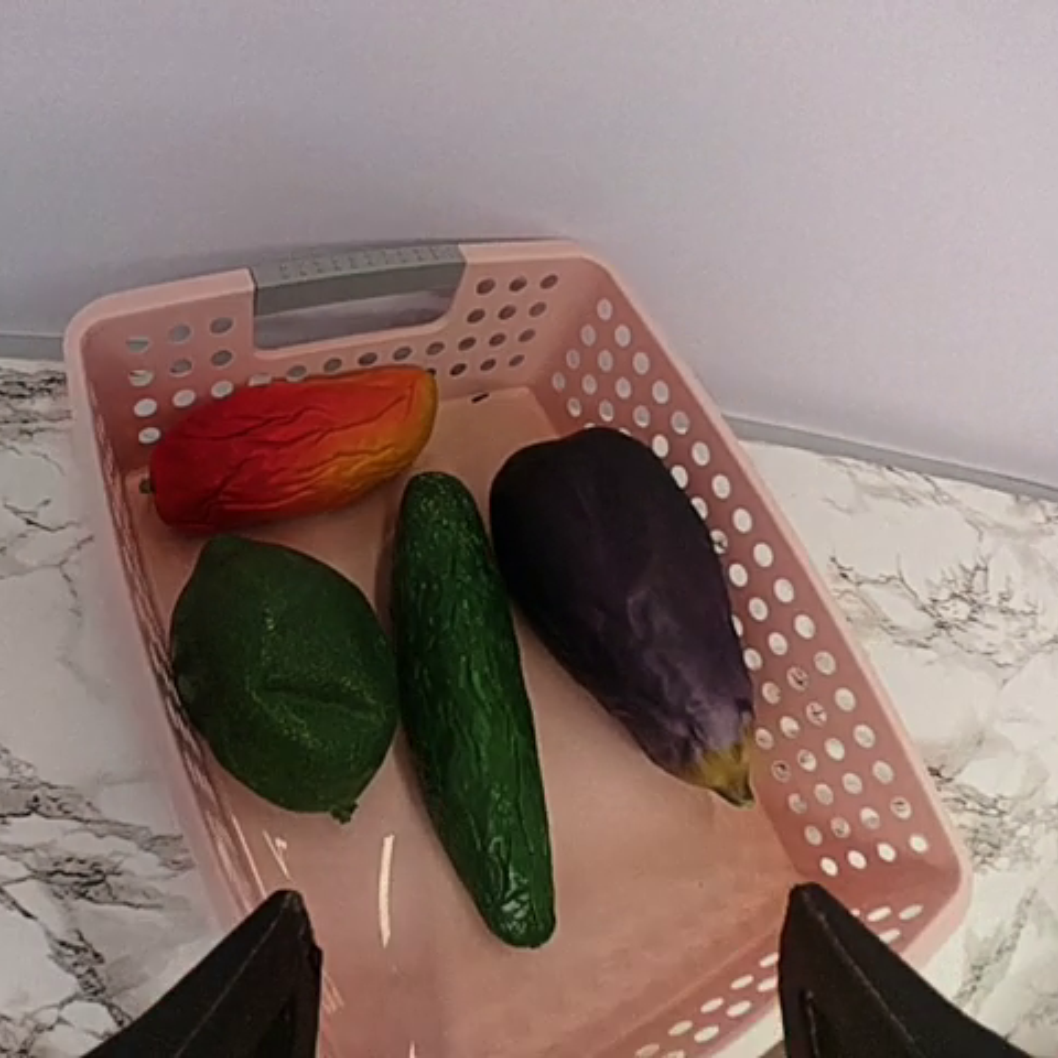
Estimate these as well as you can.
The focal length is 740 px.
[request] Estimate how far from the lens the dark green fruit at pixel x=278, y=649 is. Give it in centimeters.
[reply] about 19.0cm
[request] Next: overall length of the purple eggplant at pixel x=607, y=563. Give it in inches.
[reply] about 5.4in
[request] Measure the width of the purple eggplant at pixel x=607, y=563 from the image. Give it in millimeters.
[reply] about 63mm
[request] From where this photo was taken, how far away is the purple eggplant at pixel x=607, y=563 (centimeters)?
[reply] about 24.1cm
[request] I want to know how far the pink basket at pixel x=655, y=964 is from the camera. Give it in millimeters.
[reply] about 240mm
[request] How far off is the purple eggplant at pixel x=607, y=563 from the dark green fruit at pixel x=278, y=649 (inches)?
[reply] about 4.2in
